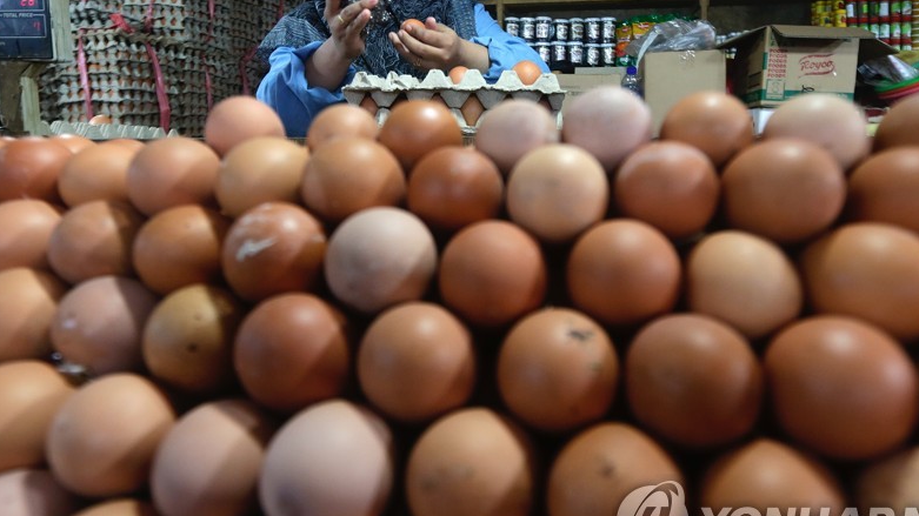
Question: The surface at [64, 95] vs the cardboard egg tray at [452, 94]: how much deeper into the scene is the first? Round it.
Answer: 91 centimetres

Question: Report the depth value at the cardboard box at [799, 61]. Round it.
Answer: 150 centimetres

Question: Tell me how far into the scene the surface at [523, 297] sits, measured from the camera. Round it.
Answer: 54 centimetres

